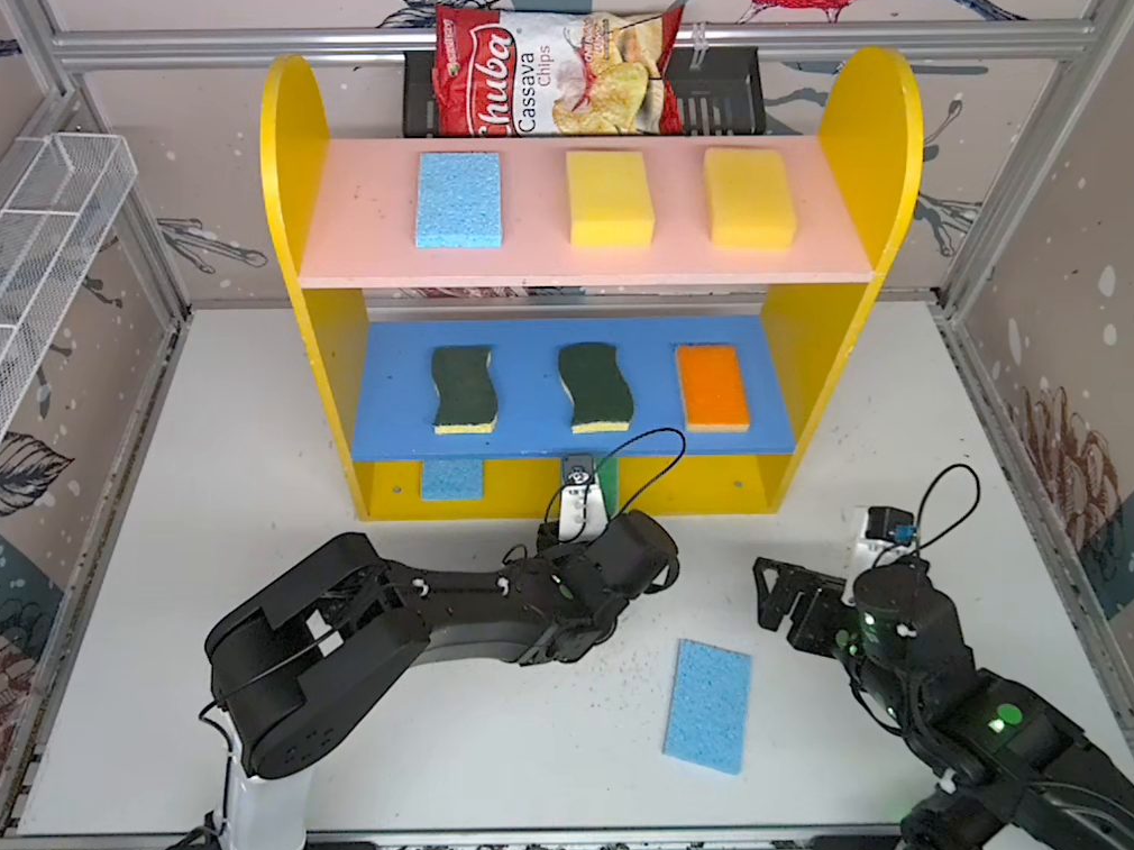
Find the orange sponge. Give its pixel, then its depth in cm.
(713, 381), 93.3 cm
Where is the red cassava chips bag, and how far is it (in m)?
(499, 73), 0.890 m
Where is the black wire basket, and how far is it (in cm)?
(711, 83), 94.4 cm
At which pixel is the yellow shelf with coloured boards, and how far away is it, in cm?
(471, 316), 125.4 cm
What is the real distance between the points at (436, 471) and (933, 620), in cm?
59.4
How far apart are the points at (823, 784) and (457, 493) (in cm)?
49.8
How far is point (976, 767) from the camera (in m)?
0.563
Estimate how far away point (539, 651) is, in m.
0.647
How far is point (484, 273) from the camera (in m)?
0.694
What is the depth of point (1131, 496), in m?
0.905
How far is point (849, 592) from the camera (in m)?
0.640
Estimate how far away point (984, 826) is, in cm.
64.8
